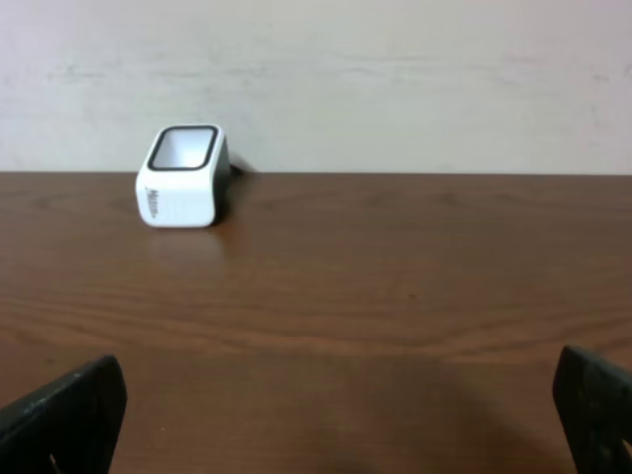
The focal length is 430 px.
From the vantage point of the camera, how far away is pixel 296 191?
56.6cm

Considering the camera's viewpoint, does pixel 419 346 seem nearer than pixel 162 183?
Yes

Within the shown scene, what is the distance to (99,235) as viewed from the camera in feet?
1.628

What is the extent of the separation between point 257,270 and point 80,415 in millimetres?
338

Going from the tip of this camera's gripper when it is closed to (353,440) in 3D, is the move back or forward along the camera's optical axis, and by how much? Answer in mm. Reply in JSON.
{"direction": "forward", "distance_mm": 166}

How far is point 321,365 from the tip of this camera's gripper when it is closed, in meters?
0.225

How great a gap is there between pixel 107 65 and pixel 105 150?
0.126 metres

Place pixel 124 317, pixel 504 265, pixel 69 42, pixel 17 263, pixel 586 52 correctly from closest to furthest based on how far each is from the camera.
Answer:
pixel 124 317 < pixel 504 265 < pixel 17 263 < pixel 586 52 < pixel 69 42

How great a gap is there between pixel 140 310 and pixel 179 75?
0.338 meters

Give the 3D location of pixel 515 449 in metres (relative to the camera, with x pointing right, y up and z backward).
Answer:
(0.118, -0.126, -0.247)

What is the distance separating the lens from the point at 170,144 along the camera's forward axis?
51.4cm

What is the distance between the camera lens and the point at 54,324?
370 mm

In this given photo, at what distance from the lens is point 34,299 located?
400mm

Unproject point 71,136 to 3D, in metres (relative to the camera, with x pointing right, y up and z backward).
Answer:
(-0.359, 0.148, -0.638)

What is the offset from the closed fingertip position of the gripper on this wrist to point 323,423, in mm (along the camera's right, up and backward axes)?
(1, -84, -177)

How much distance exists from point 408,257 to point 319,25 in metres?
0.304

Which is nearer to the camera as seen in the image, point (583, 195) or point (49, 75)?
point (583, 195)

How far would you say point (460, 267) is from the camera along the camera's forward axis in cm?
40.2

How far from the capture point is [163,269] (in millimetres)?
430

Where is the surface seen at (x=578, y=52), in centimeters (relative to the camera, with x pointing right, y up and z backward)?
(31.0, 21.8, -48.7)

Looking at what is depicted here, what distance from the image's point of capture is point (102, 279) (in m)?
0.420

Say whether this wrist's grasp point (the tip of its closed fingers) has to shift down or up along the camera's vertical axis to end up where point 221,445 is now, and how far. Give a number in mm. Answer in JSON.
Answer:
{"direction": "down", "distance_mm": 94}

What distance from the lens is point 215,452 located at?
0.261 metres

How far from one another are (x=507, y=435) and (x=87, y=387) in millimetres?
253

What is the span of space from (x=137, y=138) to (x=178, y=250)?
0.256 metres

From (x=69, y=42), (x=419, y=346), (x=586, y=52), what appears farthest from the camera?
(x=69, y=42)
